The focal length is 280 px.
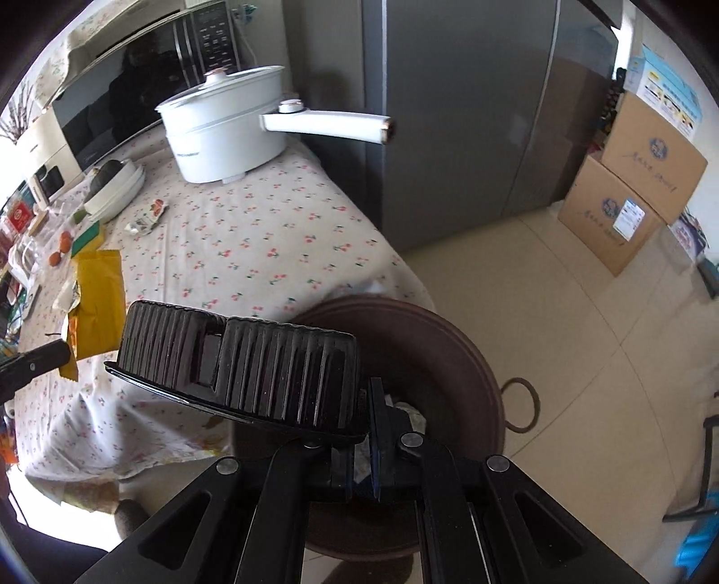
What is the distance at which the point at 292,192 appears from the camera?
0.358 meters

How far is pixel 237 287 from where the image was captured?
0.865 feet

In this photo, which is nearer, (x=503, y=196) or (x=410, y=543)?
(x=410, y=543)

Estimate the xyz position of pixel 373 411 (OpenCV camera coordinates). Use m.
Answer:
(0.004, 0.033, 0.092)

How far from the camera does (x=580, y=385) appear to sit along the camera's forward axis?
49.6 cm

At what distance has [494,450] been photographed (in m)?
0.206

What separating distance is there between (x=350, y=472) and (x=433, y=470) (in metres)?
0.024

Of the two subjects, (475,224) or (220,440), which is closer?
(220,440)

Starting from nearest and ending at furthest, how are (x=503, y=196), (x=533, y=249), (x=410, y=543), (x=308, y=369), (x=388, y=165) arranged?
(x=308, y=369), (x=410, y=543), (x=388, y=165), (x=503, y=196), (x=533, y=249)

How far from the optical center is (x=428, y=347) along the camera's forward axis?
0.302m

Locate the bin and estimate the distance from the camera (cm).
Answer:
(450, 360), 28.4 cm

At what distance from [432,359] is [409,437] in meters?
0.242

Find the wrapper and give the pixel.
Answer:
(97, 292)

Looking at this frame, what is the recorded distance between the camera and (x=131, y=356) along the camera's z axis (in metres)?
0.080

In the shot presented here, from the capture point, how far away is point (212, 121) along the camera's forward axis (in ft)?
0.949

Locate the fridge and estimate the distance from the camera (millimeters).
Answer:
(472, 112), 374 millimeters

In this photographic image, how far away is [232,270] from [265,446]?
0.188 m

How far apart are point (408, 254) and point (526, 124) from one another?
0.454 m

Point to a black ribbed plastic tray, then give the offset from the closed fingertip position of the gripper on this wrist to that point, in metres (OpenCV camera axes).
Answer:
(238,364), offset (-0.039, -0.022, -0.050)

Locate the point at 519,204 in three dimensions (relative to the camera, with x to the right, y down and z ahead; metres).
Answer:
(0.482, -0.341, 0.695)

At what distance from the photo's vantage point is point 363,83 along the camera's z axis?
13.01 inches
